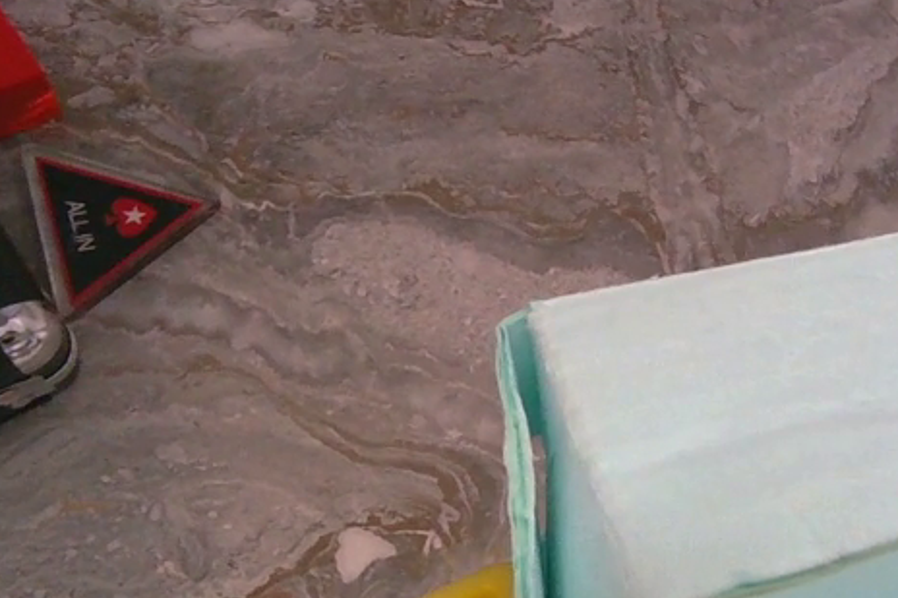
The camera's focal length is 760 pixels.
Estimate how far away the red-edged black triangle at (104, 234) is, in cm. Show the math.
Physical size ≈ 5.4 cm
Opposite edges: (80, 313), (122, 176)
Apparent size = √((122 - 80)² + (313 - 176)²) = 143 px
Depth = focal length · physical size / apparent size = 760 · 5.4 / 143 = 28.7 cm
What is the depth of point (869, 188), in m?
0.43
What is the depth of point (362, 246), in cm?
31.6
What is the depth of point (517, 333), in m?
0.08
